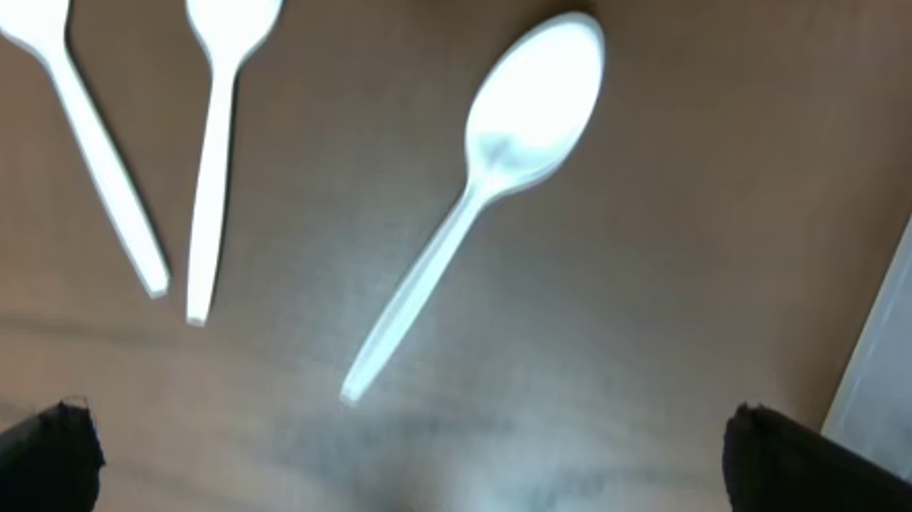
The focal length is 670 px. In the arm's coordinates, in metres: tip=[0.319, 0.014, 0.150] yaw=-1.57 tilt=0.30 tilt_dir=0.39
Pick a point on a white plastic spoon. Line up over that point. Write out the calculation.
White plastic spoon: pixel (533, 104)
Where the gripper would land: (452, 219)
Offset right in the image ≈ 0.028 m
Offset up in the image ≈ 0.044 m
Image right, in the arm's axes = (cos(yaw), sin(yaw)) = (cos(-1.57), sin(-1.57)) = (0.001, -1.000)
Image up, in the arm's axes = (-sin(yaw), cos(yaw)) = (1.000, 0.001)
Move = offset right · image right + offset up · image up = 0.028 · (0.001, -1.000) + 0.044 · (1.000, 0.001) = (0.044, -0.028) m
Target = tip + move = (0.319, 0.014) + (0.044, -0.028) = (0.363, -0.014) m
Length of the move = √(0.044² + (-0.028)²) = 0.052 m
Lined up already (within 0.02 m)? 0.052 ≥ 0.02, so no
